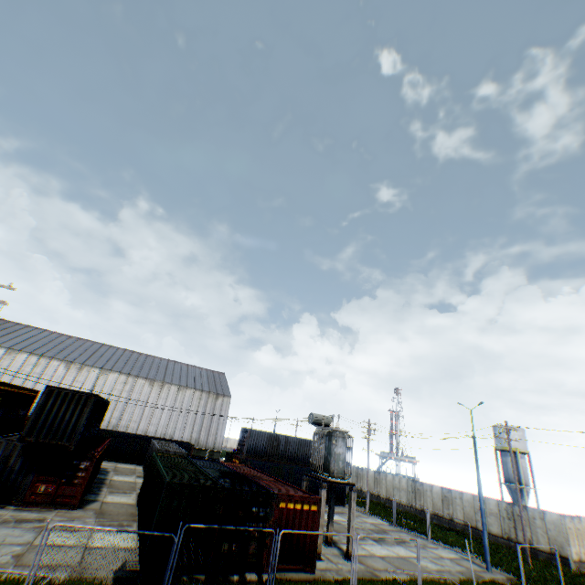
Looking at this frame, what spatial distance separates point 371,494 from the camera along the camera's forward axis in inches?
1602

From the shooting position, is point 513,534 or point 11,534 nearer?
point 11,534

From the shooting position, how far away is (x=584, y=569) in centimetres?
2222

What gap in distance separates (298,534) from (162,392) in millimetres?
45164

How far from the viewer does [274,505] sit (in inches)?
552

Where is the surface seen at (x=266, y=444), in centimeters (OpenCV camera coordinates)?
(-296, 1732, 3328)

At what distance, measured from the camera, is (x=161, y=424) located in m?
49.5

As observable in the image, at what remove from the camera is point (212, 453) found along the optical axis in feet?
167

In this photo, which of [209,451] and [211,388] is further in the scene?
[211,388]

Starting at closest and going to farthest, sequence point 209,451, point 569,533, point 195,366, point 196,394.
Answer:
point 569,533
point 209,451
point 196,394
point 195,366

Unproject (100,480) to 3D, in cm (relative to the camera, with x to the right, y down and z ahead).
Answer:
(-1612, 1573, 2450)

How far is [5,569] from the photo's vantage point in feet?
31.9

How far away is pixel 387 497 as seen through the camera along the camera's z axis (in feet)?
126

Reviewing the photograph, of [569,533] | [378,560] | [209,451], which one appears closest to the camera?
[378,560]

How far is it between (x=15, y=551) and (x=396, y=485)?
38.8m

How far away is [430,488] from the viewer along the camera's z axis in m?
33.5

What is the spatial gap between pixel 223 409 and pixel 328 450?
41644 mm

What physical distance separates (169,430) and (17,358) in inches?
1010

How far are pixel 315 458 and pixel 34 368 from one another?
49480mm

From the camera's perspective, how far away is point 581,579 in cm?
1995

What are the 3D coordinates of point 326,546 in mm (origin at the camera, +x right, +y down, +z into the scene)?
(2098, 15528, 17906)

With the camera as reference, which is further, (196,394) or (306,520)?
(196,394)

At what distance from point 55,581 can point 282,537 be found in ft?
28.5
